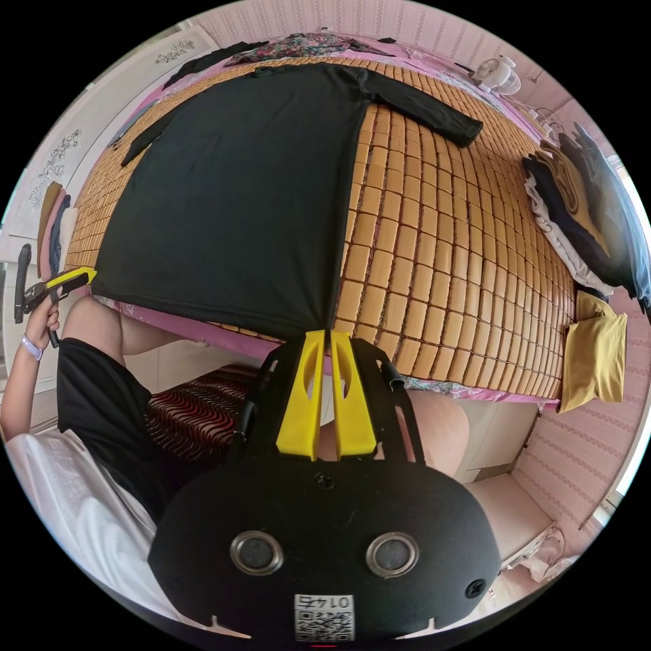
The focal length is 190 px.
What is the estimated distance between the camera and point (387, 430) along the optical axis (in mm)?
61

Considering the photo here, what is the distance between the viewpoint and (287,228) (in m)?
0.17

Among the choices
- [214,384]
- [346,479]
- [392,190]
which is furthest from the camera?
[214,384]

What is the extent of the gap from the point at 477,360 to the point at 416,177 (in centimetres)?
22.3

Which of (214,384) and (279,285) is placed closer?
(279,285)

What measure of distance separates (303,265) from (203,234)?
125mm

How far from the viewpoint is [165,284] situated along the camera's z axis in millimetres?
176

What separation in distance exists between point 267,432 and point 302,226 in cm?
17.7

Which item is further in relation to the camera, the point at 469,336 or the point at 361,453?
the point at 469,336

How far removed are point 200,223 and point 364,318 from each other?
21.3cm

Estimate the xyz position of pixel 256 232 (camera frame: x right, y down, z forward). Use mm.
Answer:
(-70, -101, 171)

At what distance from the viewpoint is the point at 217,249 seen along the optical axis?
17.3 cm

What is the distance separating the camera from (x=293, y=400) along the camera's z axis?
0.07 meters

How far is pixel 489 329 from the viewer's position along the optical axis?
17.0 cm

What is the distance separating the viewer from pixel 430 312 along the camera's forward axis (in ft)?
0.56

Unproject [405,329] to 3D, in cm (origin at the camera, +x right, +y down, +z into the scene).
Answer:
(7.6, -0.3, 17.4)

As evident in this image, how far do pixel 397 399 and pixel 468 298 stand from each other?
0.560ft

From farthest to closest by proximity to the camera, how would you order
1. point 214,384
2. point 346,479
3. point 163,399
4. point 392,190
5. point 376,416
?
point 214,384 → point 163,399 → point 392,190 → point 376,416 → point 346,479

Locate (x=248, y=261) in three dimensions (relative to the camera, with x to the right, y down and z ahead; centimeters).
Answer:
(-7.7, -7.1, 17.4)

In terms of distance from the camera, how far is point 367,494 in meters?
0.04

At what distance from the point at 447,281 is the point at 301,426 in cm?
19.3

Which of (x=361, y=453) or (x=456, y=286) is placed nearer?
(x=361, y=453)

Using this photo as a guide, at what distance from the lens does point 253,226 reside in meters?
0.17
